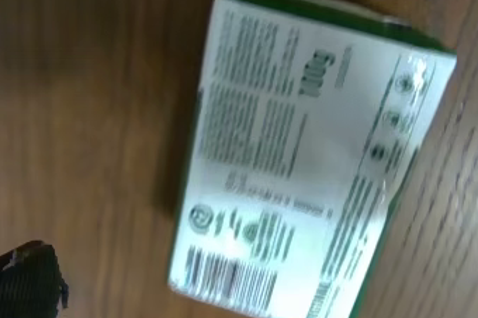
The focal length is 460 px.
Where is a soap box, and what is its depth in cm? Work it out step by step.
Location: (325, 78)
Opposite edges: (194, 127), (400, 190)
Apparent size = √((400 - 194)² + (190 - 127)²) = 215 px
Actual size ≈ 5.3 cm
Depth = focal length × actual size / apparent size = 460 × 5.3 / 215 = 11.3 cm
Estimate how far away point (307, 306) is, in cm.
12.5
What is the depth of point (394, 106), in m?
0.104
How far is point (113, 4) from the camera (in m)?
0.134
